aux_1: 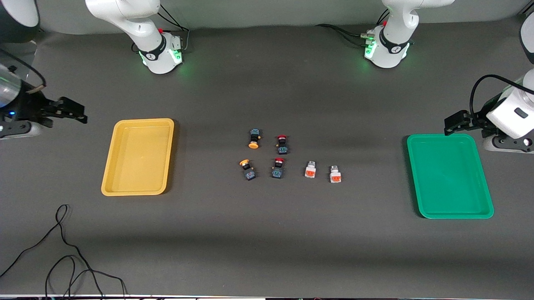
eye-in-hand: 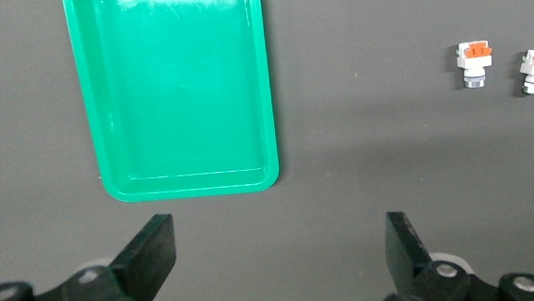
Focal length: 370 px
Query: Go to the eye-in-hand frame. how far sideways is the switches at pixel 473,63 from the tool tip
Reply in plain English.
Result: Best guess: 24.4 cm to the right.
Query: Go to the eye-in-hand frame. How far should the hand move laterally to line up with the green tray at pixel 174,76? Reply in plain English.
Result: Looks like 18.1 cm to the left.
